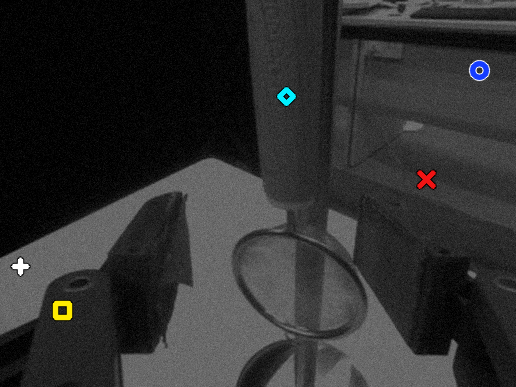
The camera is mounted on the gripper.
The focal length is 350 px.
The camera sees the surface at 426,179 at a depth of 191.6 centimeters.
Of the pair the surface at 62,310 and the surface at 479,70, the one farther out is the surface at 479,70.
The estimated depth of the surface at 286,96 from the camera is 11.3 centimeters.
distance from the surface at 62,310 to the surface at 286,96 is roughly 8.6 centimeters
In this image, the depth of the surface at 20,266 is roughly 50.7 centimeters.
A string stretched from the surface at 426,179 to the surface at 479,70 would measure 63.1 centimeters.
